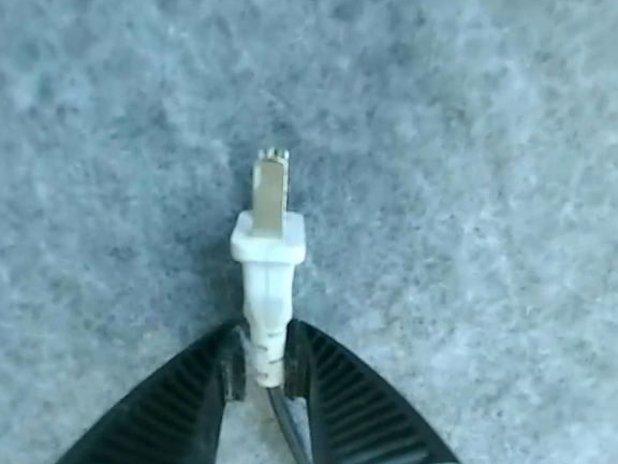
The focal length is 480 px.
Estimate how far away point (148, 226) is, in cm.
11.1
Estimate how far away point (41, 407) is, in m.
0.118
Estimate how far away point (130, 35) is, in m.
0.102
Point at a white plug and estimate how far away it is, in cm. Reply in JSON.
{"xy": [268, 235], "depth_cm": 10.3}
